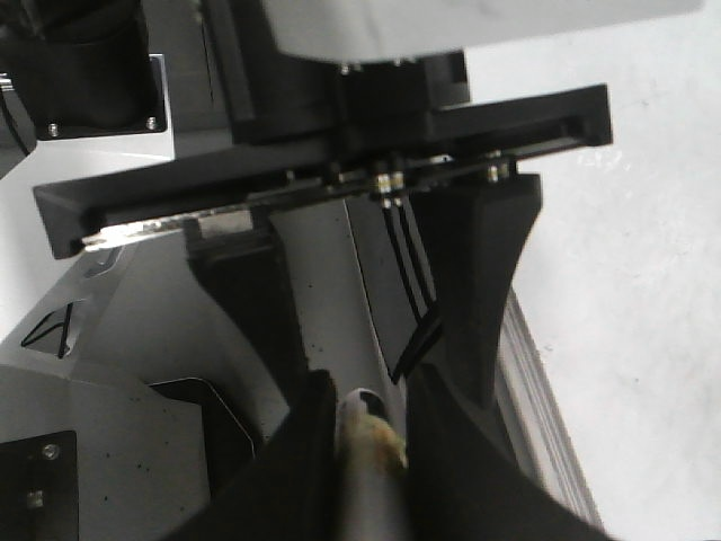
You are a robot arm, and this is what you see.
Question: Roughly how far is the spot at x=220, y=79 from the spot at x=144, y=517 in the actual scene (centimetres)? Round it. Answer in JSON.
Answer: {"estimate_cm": 60}

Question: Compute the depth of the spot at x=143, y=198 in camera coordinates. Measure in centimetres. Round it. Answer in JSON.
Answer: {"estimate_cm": 13}

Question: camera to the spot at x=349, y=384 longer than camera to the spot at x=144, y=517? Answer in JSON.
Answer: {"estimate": true}

